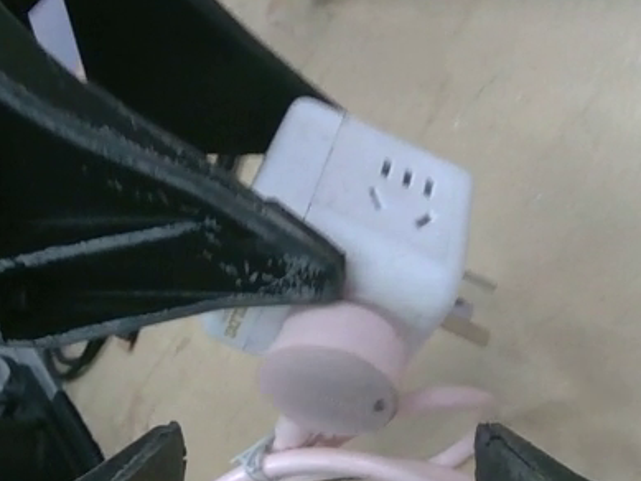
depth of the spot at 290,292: 0.163 meters
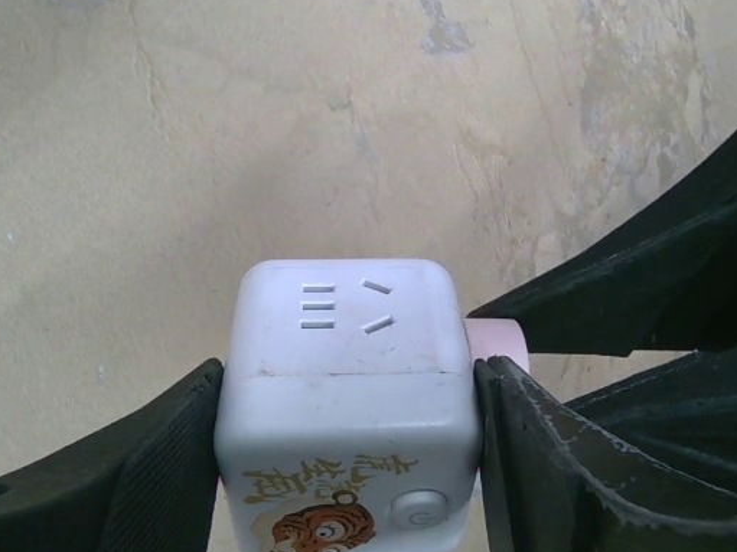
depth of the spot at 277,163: 0.276 meters
